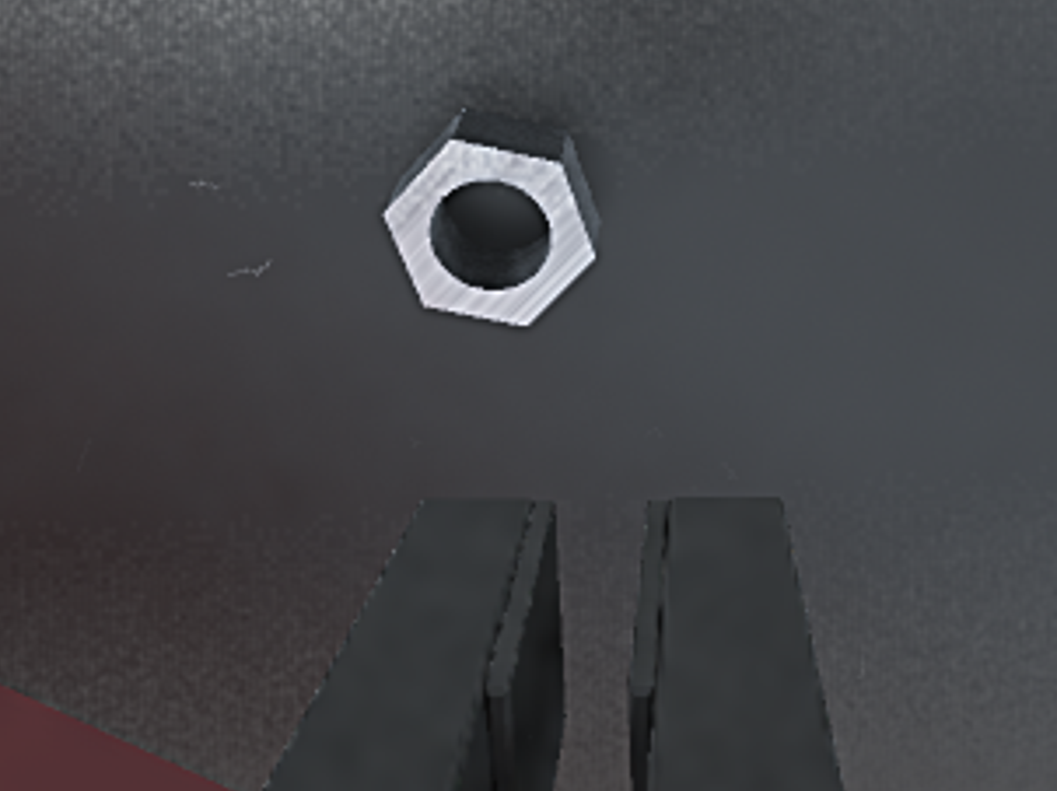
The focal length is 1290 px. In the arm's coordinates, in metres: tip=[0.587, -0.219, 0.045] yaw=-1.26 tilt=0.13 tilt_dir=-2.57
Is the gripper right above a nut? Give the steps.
Nut: at (481, 267)
Going straight down, the gripper lands at: (631, 210)
Error right in the image ≈ -0.022 m
Error up in the image ≈ -0.006 m
Image right, in the arm's axes = (cos(yaw), sin(yaw)) = (cos(-1.26), sin(-1.26)) = (0.306, -0.952)
Image up, in the arm's axes = (-sin(yaw), cos(yaw)) = (0.952, 0.306)
Move = error right * image right + error up * image up = -0.022 * (0.306, -0.952) + (-0.006) * (0.952, 0.306) = (-0.012, 0.019) m
New position = tip + move = (0.587, -0.219) + (-0.012, 0.019) = (0.575, -0.200) m
Length of the move = sqrt((-0.012)^2 + 0.019^2) = 0.022 m
Lined up (within 0.02 m)? 0.022 >= 0.02, so no
